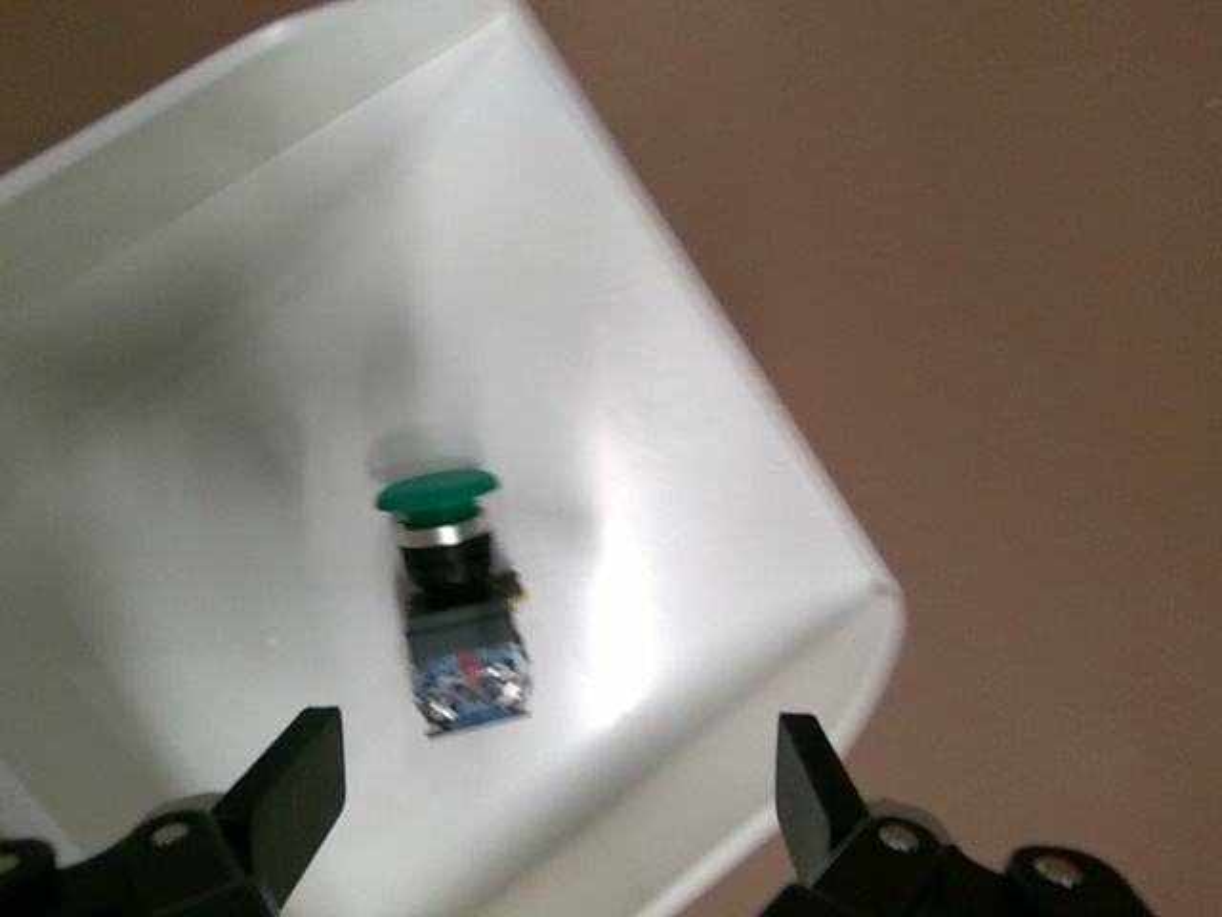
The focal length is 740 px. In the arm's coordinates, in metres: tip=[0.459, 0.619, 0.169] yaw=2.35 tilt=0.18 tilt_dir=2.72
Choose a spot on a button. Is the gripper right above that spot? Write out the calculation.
Button: pixel (453, 595)
Where the gripper would land: (536, 616)
Gap right in the image: about -0.028 m
Gap up in the image: about 0.012 m
Image right, in the arm's axes = (cos(yaw), sin(yaw)) = (cos(2.35), sin(2.35)) = (-0.703, 0.711)
Image up, in the arm's axes = (-sin(yaw), cos(yaw)) = (-0.711, -0.703)
Move = gap right * image right + gap up * image up = -0.028 * (-0.703, 0.711) + 0.012 * (-0.711, -0.703) = (0.011, -0.028) m
New position = tip + move = (0.459, 0.619) + (0.011, -0.028) = (0.470, 0.591) m
Distance to move = sqrt(0.011^2 + (-0.028)^2) = 0.030 m
Lined up (within 0.02 m)? 0.030 >= 0.02, so no
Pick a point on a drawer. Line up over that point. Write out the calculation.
Drawer: pixel (802, 518)
Where the gripper would land: (536, 616)
Gap right in the image: about 0.101 m
Gap up in the image: about 0.031 m
Image right, in the arm's axes = (cos(yaw), sin(yaw)) = (cos(2.35), sin(2.35)) = (-0.703, 0.711)
Image up, in the arm's axes = (-sin(yaw), cos(yaw)) = (-0.711, -0.703)
Move = gap right * image right + gap up * image up = 0.101 * (-0.703, 0.711) + 0.031 * (-0.711, -0.703) = (-0.093, 0.050) m
New position = tip + move = (0.459, 0.619) + (-0.093, 0.050) = (0.366, 0.669) m
Distance to move = sqrt((-0.093)^2 + 0.050^2) = 0.106 m
Lined up before the move (within 0.02 m)? 0.106 >= 0.02, so no
